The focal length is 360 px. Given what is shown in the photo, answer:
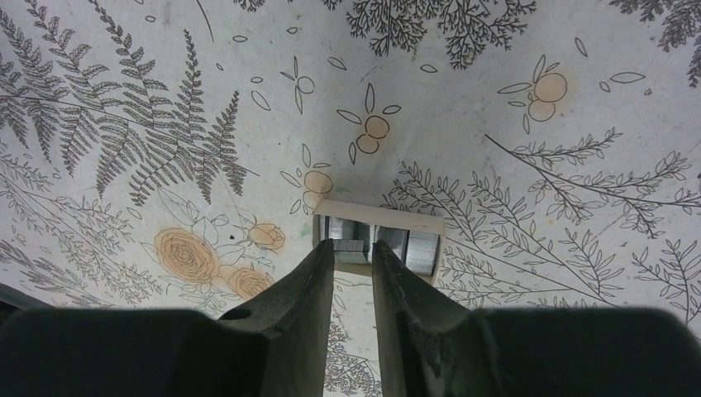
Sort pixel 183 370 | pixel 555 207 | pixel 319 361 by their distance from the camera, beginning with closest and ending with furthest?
pixel 183 370, pixel 319 361, pixel 555 207

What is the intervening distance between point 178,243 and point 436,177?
145 mm

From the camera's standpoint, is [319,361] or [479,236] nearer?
[319,361]

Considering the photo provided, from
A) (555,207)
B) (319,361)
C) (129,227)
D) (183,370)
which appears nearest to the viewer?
(183,370)

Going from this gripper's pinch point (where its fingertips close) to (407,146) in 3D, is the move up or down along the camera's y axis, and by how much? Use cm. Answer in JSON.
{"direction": "up", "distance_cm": 4.0}

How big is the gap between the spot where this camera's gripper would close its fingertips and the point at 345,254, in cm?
1.3

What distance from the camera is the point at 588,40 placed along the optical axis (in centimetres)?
11.0

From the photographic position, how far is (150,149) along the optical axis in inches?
6.62

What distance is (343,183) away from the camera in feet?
0.51

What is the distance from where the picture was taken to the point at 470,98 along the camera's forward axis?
12.6 centimetres

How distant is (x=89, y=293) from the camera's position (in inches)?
9.51

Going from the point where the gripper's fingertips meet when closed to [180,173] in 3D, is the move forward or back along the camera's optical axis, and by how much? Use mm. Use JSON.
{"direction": "forward", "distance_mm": 22}

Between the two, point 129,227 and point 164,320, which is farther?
point 129,227

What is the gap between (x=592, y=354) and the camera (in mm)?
30

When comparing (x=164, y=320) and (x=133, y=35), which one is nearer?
(x=164, y=320)

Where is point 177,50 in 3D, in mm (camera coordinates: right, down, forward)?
(-70, -61, 141)

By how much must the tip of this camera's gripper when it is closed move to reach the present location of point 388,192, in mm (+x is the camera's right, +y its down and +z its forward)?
(16, -23, 3)

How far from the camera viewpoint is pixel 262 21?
128 millimetres

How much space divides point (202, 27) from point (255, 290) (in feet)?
0.44

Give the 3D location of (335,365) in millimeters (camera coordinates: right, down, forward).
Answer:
(-12, 101, 221)

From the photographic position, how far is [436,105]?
13.0 centimetres

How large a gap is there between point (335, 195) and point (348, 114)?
3.7cm

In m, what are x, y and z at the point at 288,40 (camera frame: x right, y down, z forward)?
(-0.024, -0.059, 0.130)

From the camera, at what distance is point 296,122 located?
5.72 inches

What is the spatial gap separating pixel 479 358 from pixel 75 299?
30.6cm

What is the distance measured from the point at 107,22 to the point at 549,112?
17.2 cm

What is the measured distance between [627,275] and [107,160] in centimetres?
24.5
